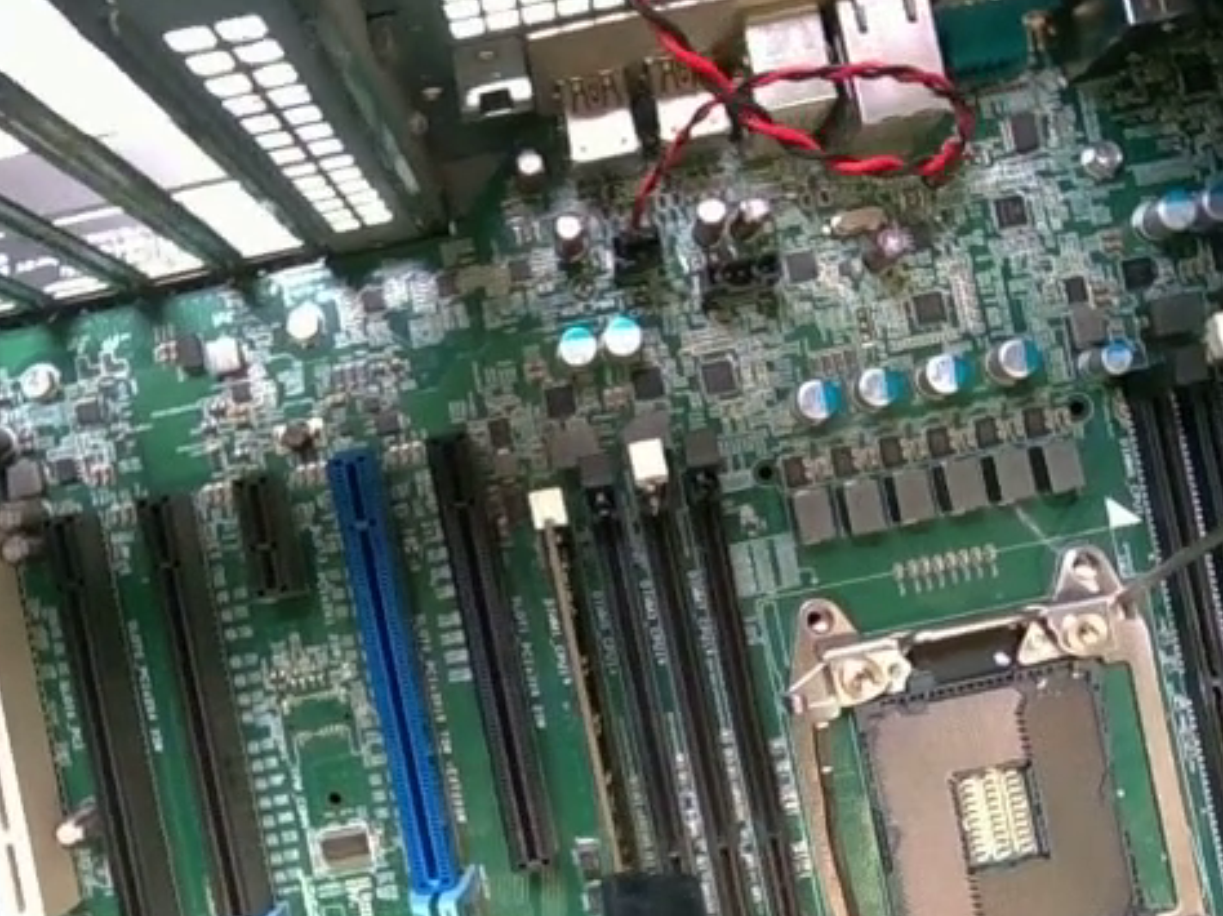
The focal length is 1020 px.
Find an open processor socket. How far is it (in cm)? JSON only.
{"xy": [992, 790], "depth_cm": 21.0}
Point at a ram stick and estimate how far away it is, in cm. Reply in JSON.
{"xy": [579, 690], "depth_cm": 20.8}
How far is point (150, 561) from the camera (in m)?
0.204
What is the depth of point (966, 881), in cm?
20.9
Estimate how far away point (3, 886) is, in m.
0.200
